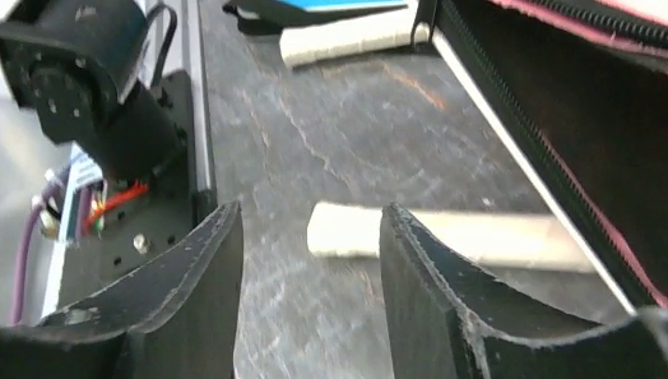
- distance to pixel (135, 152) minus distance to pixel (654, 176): 8.0 inches
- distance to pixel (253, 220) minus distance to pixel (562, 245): 3.8 inches
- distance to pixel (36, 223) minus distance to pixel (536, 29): 10.2 inches
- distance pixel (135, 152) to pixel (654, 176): 12.3 inches
